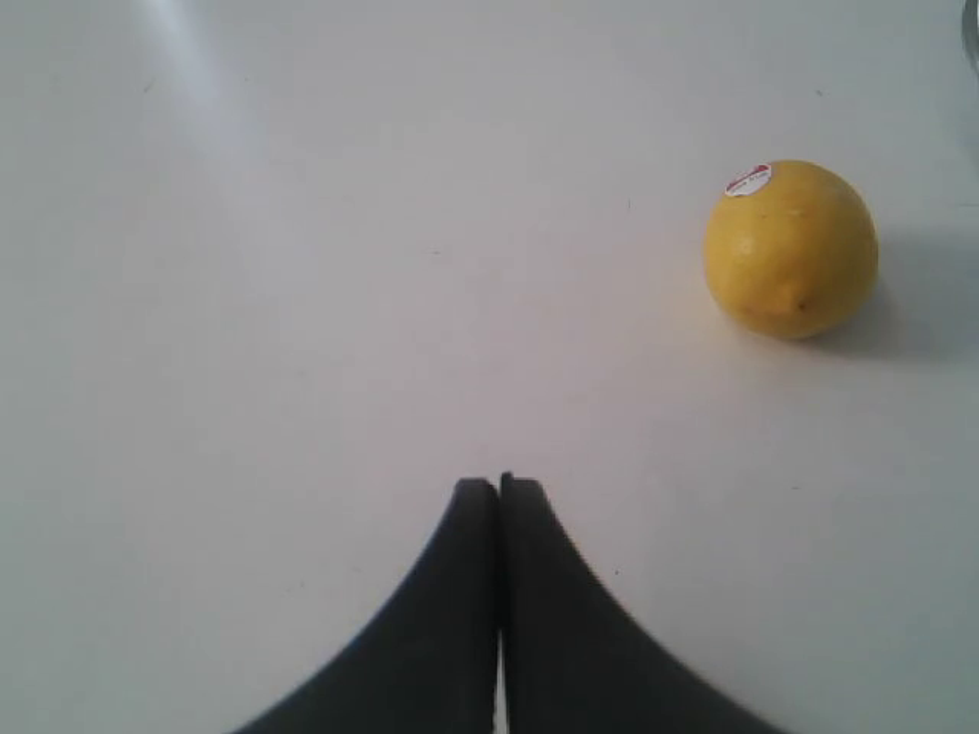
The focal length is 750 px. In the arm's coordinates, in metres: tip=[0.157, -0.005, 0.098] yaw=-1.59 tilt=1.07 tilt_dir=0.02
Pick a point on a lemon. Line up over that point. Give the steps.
Lemon: pixel (791, 250)
Where the gripper would land: (516, 715)
Gap right in the picture ≈ 0.089 m
Gap up in the picture ≈ 0.119 m
Picture right, in the arm's axes = (cos(yaw), sin(yaw)) = (cos(-1.59), sin(-1.59)) = (-0.019, -1.000)
Picture up, in the arm's axes = (-sin(yaw), cos(yaw)) = (1.000, -0.019)
Move = gap right × picture right + gap up × picture up = 0.089 × (-0.019, -1.000) + 0.119 × (1.000, -0.019) = (0.117, -0.091) m
New position = tip + move = (0.157, -0.005) + (0.117, -0.091) = (0.274, -0.096) m
Distance to move = √(0.117² + (-0.091)²) = 0.148 m
Lined up already (within 0.02 m)? 0.148 ≥ 0.02, so no
